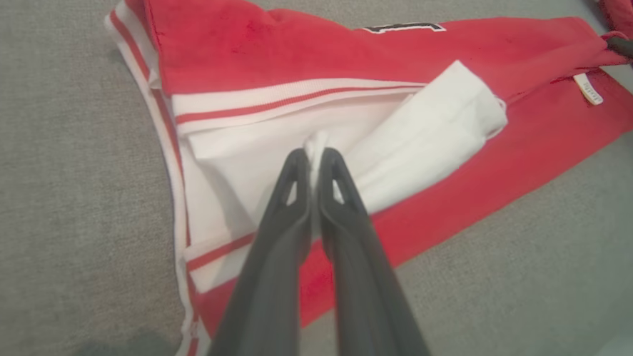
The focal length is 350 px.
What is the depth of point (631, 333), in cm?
23.7
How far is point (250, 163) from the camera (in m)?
0.153
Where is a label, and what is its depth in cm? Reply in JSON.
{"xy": [593, 97], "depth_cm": 30.9}
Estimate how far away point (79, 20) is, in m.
0.167
